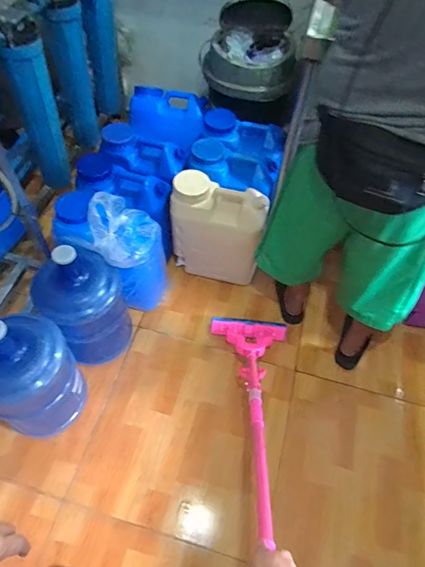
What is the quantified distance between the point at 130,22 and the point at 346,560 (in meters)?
2.303

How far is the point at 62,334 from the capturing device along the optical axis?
107.7 centimetres

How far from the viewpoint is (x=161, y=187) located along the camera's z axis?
1352 millimetres

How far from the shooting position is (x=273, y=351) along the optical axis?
1486 mm

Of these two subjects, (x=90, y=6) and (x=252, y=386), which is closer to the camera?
(x=252, y=386)

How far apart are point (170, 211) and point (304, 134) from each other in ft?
2.063

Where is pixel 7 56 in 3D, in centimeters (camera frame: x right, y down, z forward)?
(-56.4, -62.5, 107.3)

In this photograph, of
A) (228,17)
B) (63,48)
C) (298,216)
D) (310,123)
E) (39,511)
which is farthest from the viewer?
(228,17)

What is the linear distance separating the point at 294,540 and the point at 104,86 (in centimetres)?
195.6

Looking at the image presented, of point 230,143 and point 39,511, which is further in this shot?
point 230,143

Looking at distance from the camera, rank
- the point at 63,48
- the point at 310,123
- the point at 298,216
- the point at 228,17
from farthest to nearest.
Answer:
1. the point at 228,17
2. the point at 63,48
3. the point at 298,216
4. the point at 310,123

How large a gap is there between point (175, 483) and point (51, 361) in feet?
1.815

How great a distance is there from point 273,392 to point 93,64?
1.522m

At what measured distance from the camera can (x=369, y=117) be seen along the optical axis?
0.722m

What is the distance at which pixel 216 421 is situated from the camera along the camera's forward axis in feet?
4.418

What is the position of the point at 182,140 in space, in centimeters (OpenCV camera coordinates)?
(-13.1, -63.0, 172.6)

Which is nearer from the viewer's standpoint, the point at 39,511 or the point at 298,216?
the point at 298,216

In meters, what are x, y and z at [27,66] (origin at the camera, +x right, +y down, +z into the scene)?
(-0.539, -0.633, 1.138)

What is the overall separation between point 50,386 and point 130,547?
0.541m

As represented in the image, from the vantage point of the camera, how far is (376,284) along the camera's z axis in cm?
103.1

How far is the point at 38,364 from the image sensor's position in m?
0.986

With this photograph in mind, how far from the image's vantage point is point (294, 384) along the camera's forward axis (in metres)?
1.404

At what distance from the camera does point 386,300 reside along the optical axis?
1074 millimetres
